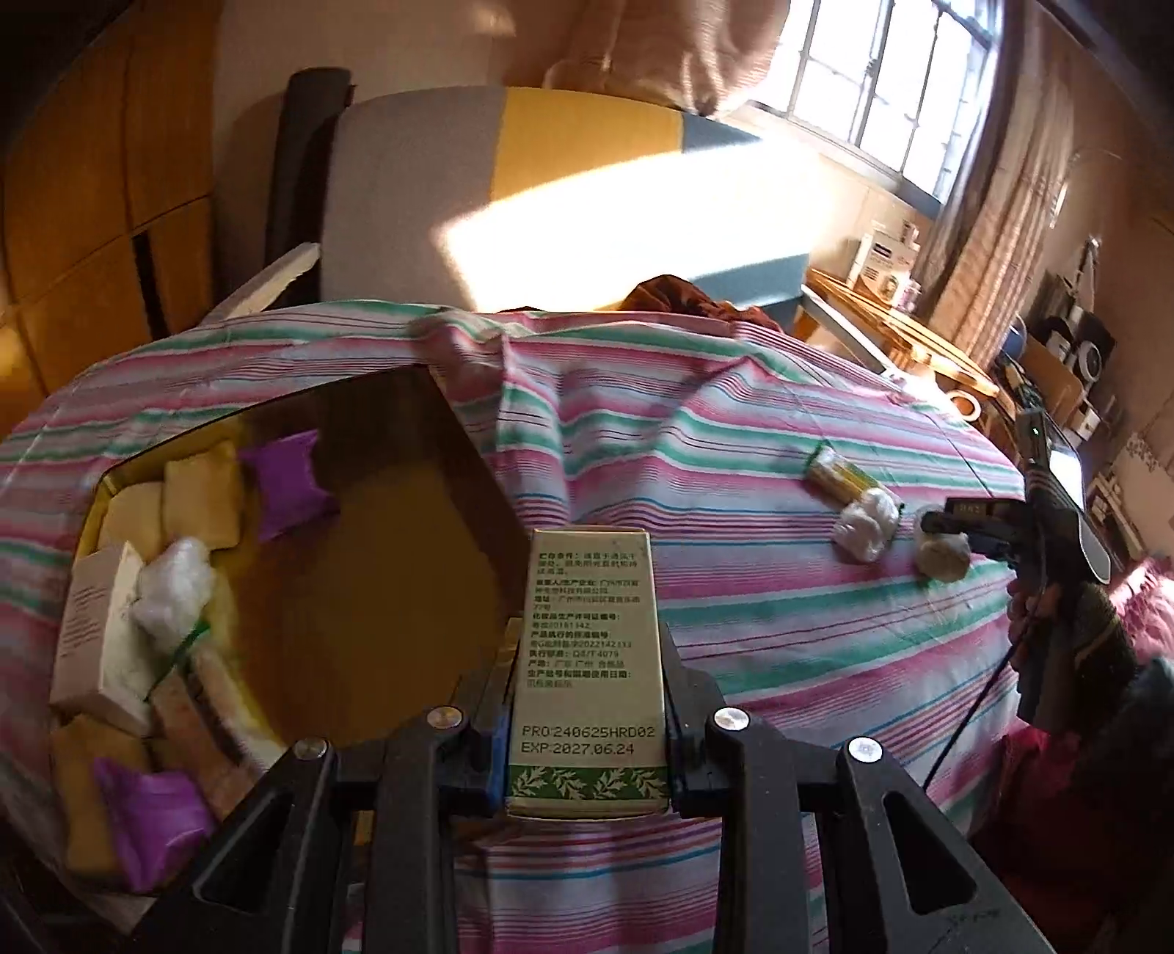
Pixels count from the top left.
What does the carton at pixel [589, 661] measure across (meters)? 0.032
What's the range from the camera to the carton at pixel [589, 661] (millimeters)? 94
